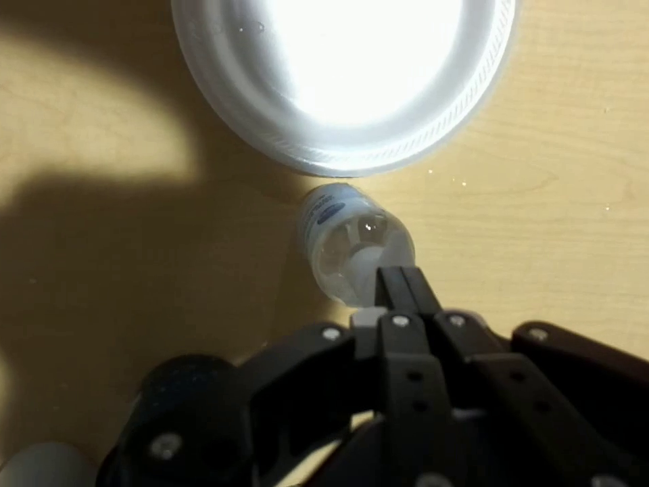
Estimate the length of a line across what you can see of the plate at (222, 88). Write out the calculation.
Actual size: about 19.6 cm
Edge pixels: (200, 88), (490, 88)
Size in pixels = 490 - 200 = 290 px
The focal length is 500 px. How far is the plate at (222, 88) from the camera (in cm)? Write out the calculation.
Depth = focal length * actual size / size in pixels = 500 * 19.6 / 290 = 33.8 cm
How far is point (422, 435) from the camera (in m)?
0.079
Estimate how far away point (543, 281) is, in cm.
40.6
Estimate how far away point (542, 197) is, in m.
0.384
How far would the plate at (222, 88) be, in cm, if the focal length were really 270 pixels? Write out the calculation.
Depth = focal length * actual size / size in pixels = 270 * 19.6 / 290 = 18.2 cm
